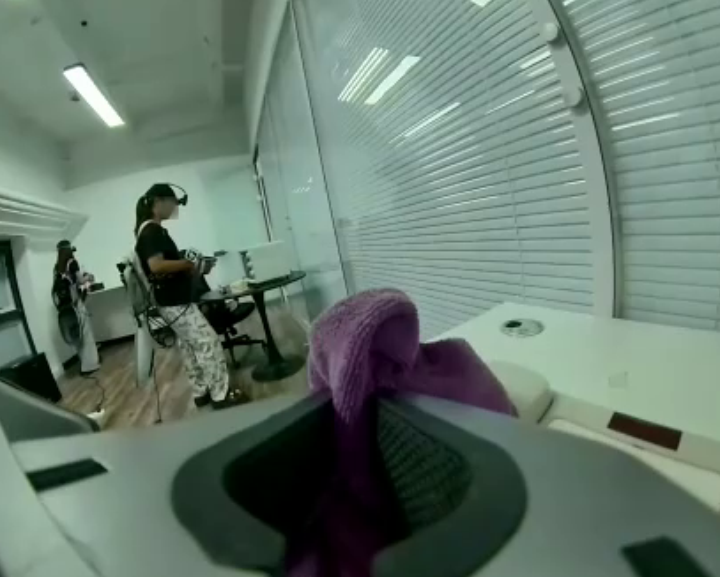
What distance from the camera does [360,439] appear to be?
3.86 inches

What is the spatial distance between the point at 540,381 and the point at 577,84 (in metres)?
0.41

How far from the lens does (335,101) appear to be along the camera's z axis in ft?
3.07

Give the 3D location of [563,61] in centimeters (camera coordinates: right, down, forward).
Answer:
(30.1, -31.8, 25.2)

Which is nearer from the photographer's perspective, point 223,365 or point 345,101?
point 345,101

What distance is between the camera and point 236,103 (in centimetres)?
356.8

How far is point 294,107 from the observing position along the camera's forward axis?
4.517 ft

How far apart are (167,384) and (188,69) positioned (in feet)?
12.36

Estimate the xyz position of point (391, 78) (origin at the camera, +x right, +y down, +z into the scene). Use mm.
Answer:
(93, -581, 614)

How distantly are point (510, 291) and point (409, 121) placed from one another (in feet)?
1.61

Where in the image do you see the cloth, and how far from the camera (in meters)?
(363, 358), 0.096 meters

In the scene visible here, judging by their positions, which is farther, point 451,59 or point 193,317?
point 193,317

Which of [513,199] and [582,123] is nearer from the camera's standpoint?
[582,123]

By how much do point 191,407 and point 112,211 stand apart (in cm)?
340.1

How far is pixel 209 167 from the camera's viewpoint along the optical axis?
11.781ft

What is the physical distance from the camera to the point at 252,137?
329.8 cm

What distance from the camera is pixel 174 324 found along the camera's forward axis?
1.49 meters

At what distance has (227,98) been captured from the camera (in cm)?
335.5
